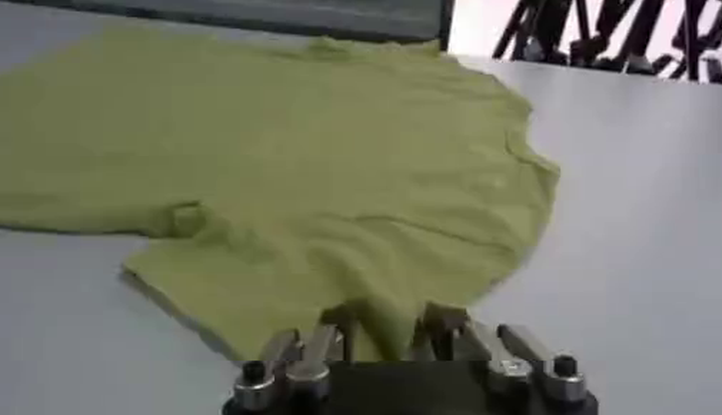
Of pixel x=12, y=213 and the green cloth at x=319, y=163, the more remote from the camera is the green cloth at x=319, y=163.
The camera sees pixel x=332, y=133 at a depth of 354 millimetres.
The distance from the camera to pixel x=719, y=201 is 310 millimetres.
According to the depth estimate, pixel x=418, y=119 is 380 millimetres from the camera.
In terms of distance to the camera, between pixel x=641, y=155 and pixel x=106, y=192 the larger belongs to pixel x=641, y=155.
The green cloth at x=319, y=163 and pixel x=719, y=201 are 274 millimetres apart.
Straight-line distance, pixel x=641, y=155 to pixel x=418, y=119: 175 millimetres.
